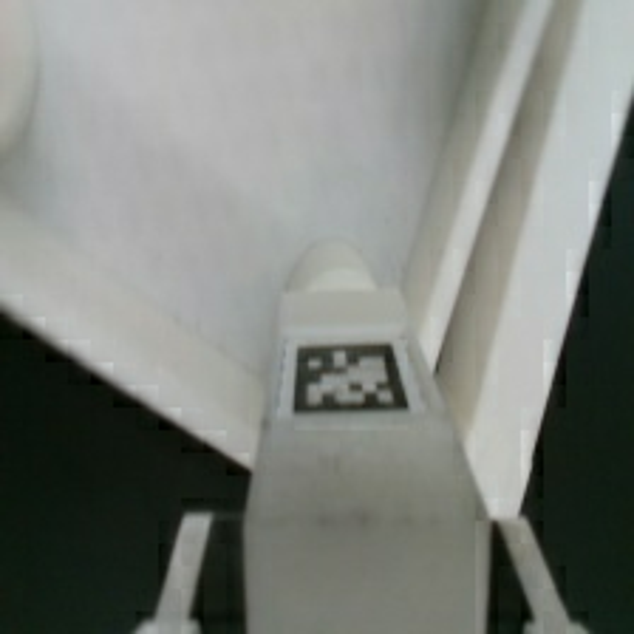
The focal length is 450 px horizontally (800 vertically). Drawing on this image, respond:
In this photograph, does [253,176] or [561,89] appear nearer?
[561,89]

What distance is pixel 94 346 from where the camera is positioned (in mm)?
117

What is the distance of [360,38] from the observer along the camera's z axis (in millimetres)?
137

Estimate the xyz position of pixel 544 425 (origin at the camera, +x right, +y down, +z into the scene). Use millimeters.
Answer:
(82, 24, 165)

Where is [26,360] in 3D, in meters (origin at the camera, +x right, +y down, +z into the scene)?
(-0.096, 0.009, 0.146)

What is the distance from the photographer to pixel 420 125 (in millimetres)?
143

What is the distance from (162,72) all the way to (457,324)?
97mm

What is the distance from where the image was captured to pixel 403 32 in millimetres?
138

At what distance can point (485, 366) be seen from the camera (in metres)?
0.13

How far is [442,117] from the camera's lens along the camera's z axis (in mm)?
143

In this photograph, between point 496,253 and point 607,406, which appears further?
point 607,406

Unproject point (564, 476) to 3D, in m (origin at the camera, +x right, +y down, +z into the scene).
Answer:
(0.091, 0.035, 0.169)

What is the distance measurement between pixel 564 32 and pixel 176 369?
0.12m

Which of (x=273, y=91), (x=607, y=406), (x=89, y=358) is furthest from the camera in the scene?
(x=607, y=406)

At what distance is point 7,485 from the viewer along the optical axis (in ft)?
0.50

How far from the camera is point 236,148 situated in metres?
0.14

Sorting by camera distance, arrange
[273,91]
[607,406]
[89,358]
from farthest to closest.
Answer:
[607,406]
[273,91]
[89,358]

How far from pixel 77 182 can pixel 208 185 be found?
0.126ft

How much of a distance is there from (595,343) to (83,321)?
0.17 metres

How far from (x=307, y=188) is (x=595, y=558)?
0.14 metres

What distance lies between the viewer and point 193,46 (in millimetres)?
133

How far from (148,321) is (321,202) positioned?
56 mm

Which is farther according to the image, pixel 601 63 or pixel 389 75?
pixel 389 75
